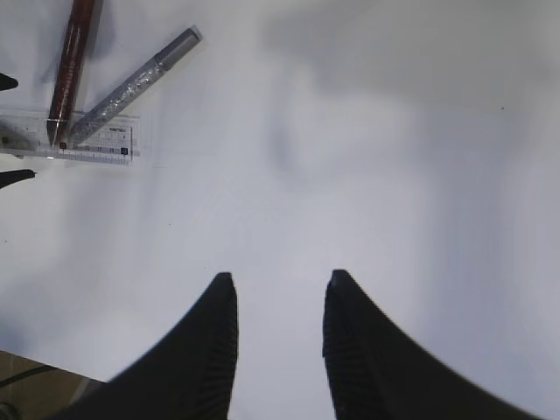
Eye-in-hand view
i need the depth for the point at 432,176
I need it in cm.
Roughly 29.7 cm
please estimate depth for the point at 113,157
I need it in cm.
Roughly 34.0 cm
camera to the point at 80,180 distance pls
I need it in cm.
Roughly 34.9 cm
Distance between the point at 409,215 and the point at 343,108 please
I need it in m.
Roughly 0.088 m
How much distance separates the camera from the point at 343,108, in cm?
Roughly 30.2 cm
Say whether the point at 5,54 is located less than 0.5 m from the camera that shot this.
Yes
